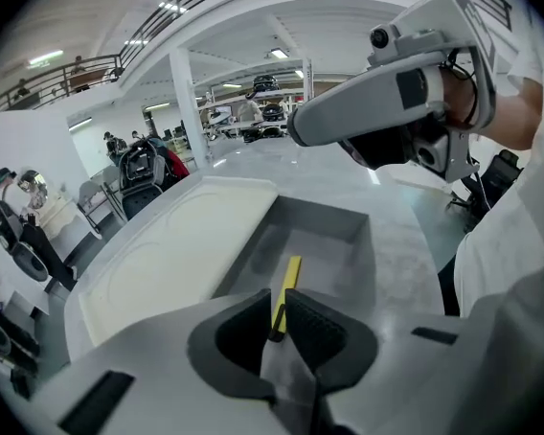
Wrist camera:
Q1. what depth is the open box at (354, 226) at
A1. 17.7 centimeters.

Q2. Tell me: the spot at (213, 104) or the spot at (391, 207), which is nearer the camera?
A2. The spot at (391, 207).

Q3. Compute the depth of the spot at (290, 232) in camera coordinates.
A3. 22.6 centimeters.

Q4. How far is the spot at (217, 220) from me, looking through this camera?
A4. 15.9 centimeters.

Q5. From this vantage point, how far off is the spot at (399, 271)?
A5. 15.1 centimeters.

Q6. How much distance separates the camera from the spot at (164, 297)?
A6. 9.2 centimeters.

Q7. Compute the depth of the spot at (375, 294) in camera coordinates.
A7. 9.1 centimeters.

